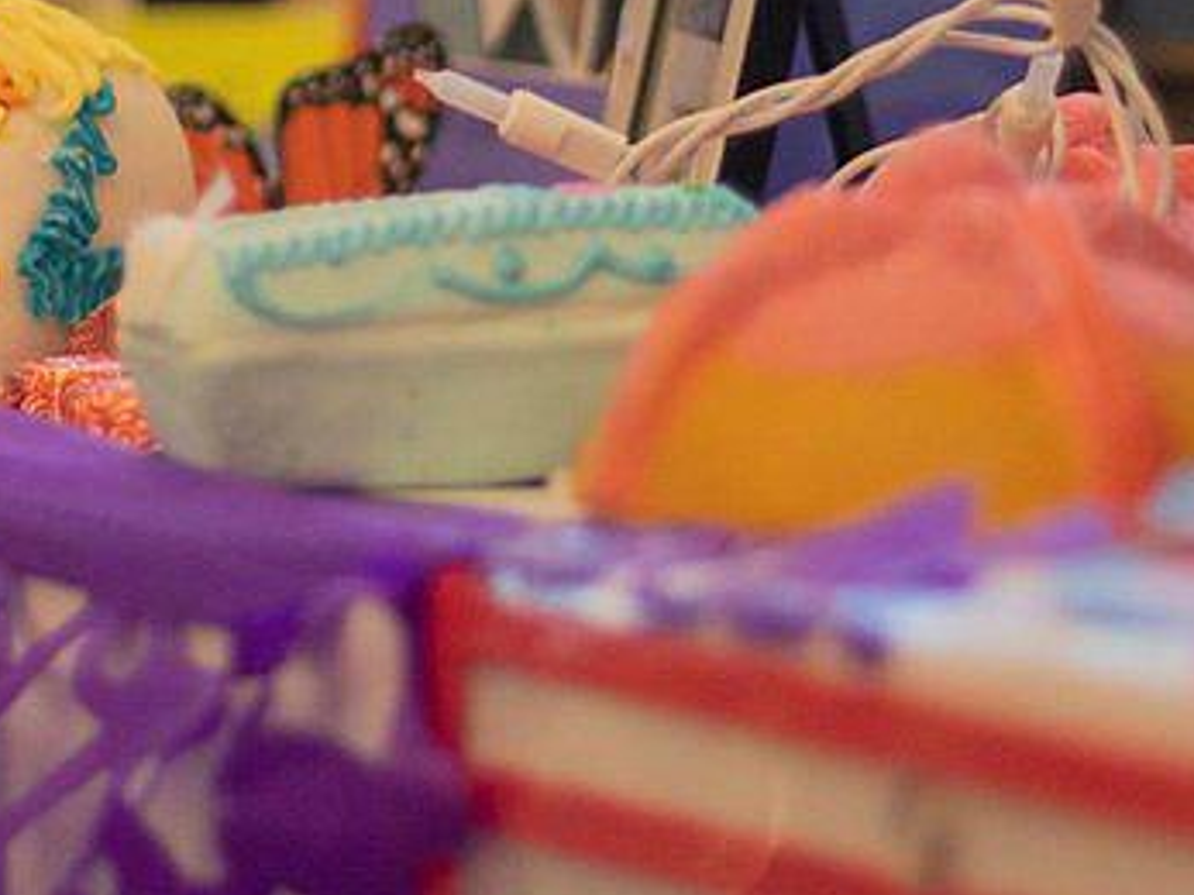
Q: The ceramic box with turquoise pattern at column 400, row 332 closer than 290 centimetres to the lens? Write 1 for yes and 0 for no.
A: 1
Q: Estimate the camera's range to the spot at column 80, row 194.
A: Roughly 132.9 centimetres.
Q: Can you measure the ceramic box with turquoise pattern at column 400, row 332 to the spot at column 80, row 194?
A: Close to 15.8 centimetres.
